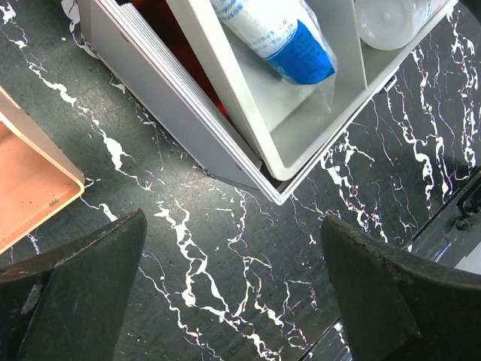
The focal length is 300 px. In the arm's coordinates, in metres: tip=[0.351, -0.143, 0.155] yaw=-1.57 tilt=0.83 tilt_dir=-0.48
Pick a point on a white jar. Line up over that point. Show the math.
White jar: pixel (388, 22)
Spot straight below the gripper: (165, 182)
Offset right in the image ~ 0.122 m
Offset up in the image ~ 0.119 m
Image right, in the arm's axes = (cos(yaw), sin(yaw)) = (cos(-1.57), sin(-1.57)) = (0.001, -1.000)
Image up, in the arm's axes = (-sin(yaw), cos(yaw)) = (1.000, 0.001)
Move = offset right * image right + offset up * image up = 0.122 * (0.001, -1.000) + 0.119 * (1.000, 0.001) = (0.119, -0.122) m
Target = tip + move = (0.351, -0.143) + (0.119, -0.122) = (0.470, -0.265) m
Distance to move = sqrt(0.119**2 + (-0.122)**2) = 0.170 m
Lined up before moving (within 0.02 m)? 0.170 >= 0.02, so no
